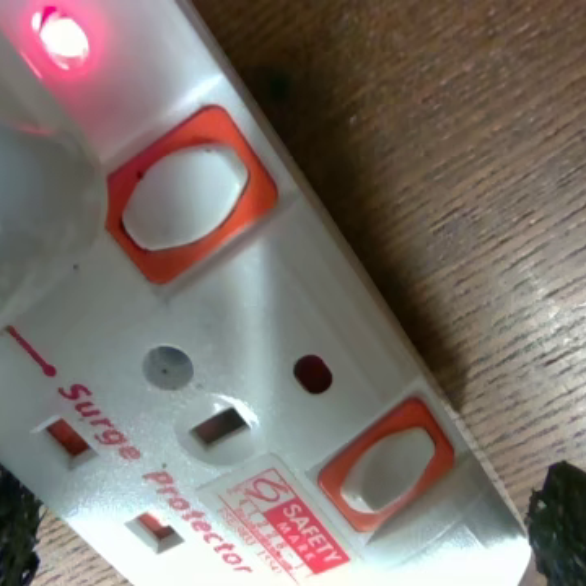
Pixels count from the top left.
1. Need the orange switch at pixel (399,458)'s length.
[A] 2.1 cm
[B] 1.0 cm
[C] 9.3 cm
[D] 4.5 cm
A
